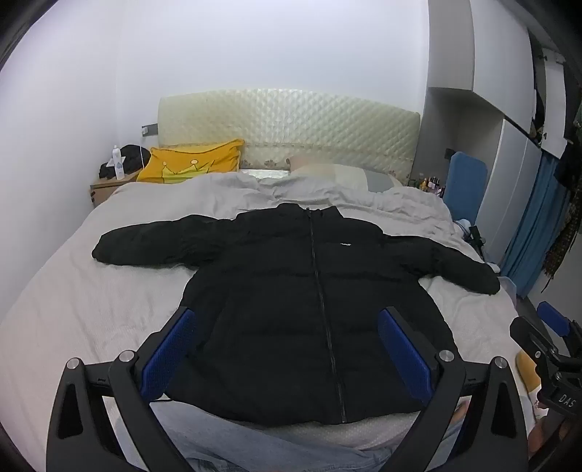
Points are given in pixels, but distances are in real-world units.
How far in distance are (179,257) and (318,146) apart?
110.2 centimetres

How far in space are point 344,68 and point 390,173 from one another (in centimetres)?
78.1

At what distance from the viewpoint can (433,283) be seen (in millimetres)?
542

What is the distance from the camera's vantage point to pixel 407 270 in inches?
22.20

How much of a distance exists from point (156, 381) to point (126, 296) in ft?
1.685

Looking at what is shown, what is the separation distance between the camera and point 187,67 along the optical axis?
103.3 centimetres

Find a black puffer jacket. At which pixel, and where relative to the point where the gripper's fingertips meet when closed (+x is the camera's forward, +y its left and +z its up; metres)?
(298, 290), offset (0.335, -0.025, -0.065)

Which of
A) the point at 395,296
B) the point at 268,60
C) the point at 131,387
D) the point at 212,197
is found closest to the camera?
the point at 131,387

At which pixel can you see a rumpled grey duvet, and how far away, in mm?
(327, 192), 913 mm

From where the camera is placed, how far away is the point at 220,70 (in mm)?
1070

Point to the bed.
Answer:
[73, 290]

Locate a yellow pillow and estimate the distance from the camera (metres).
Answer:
(192, 163), 1.141 metres

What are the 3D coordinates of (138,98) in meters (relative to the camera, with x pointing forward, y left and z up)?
(1.107, 1.093, 1.066)

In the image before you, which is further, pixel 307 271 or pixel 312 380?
pixel 307 271

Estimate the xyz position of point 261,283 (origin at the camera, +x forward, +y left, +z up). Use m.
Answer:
(0.478, 0.055, -0.087)

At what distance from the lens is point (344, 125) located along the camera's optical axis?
1.210m

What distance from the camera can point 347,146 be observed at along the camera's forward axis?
1278 millimetres

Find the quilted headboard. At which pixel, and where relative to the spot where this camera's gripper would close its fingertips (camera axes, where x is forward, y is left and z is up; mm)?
(291,131), offset (1116, -26, 721)

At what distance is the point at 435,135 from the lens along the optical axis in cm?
120.7

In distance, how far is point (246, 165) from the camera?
4.406 ft

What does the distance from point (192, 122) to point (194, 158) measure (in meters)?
0.284

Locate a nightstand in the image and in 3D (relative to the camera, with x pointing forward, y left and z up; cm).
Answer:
[108, 185], at (104.7, 112.4, 36.8)

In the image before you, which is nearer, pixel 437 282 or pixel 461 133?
pixel 437 282
